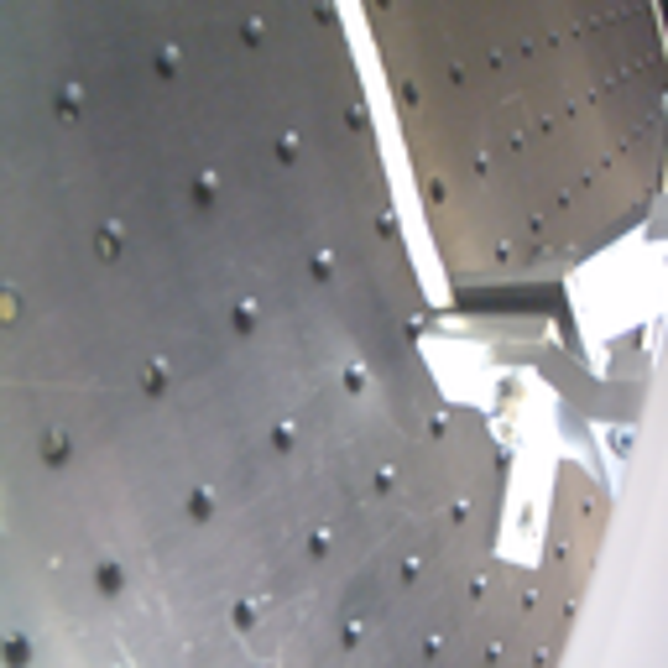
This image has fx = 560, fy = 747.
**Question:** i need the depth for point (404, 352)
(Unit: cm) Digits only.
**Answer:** 16.1

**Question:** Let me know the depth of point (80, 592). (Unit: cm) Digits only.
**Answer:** 10.7

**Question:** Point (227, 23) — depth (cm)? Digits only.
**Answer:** 13.0

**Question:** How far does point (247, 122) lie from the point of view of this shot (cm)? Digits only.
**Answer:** 13.3

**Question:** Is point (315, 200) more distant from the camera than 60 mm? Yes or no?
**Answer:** yes

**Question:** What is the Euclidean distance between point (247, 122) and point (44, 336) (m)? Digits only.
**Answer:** 0.062

